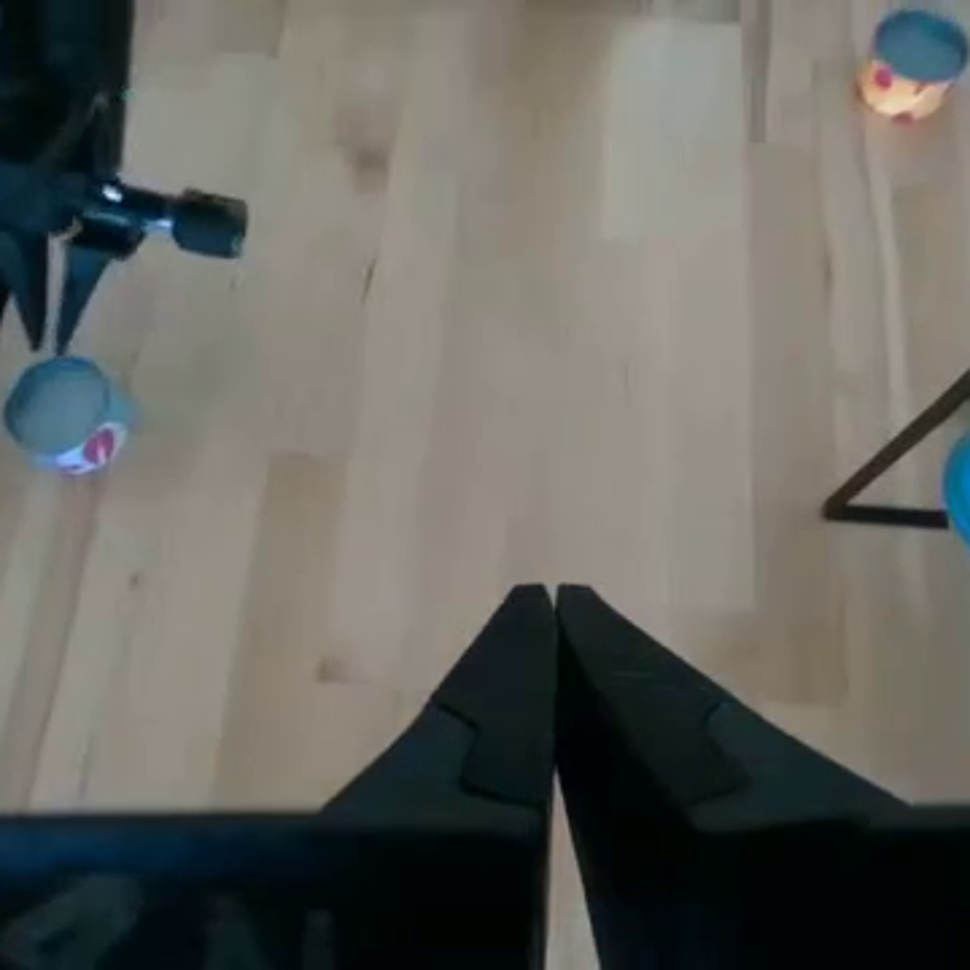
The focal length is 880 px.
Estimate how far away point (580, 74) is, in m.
0.614
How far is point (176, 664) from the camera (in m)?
0.479
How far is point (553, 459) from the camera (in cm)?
51.3
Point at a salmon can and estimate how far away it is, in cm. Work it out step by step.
Pixel: (922, 49)
Edge pixels: (871, 48), (953, 81)
Apparent span = √((953 - 871)² + (81 - 48)²) = 88 px
Actual span ≈ 5.7 cm
Depth = focal length × actual span / apparent span = 880 × 5.7 / 88 = 57.0 cm
